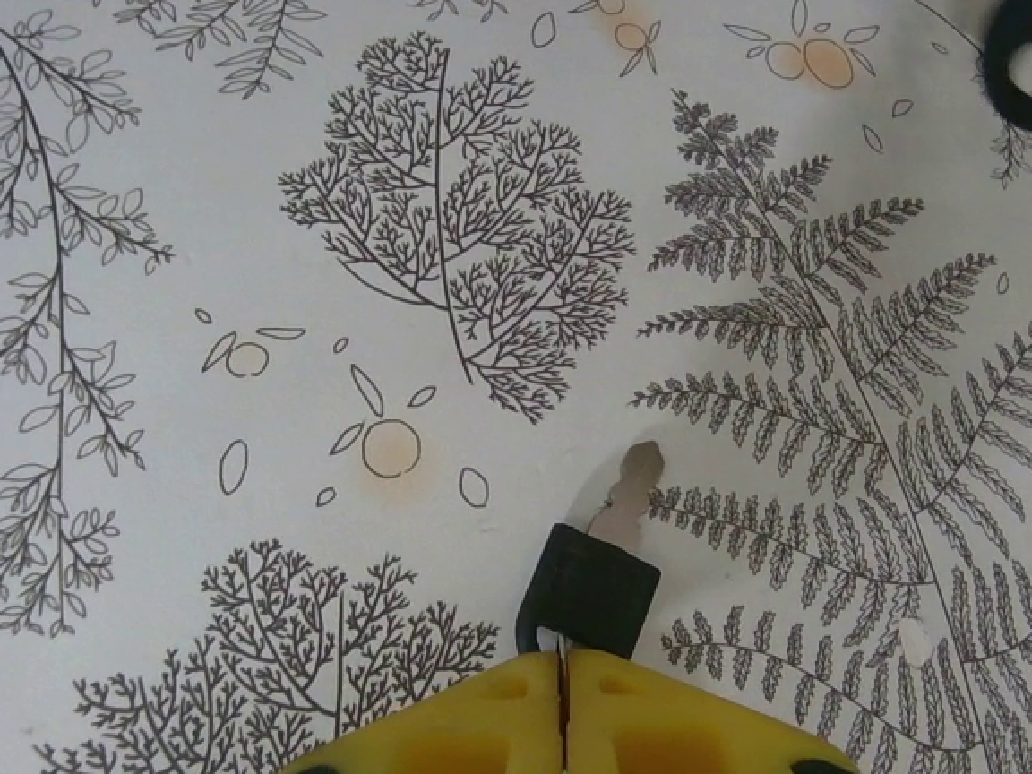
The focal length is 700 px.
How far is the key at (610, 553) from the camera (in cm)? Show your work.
Actual size ≈ 1.7 cm
Opposite edges: (551, 534), (656, 569)
Size in pixels = sqrt((656 - 551)^2 + (569 - 534)^2) = 111 px
Depth = focal length * actual size / size in pixels = 700 * 1.7 / 111 = 10.7 cm
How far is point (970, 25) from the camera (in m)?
0.159
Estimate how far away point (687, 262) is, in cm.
12.5
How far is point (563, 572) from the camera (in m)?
0.100
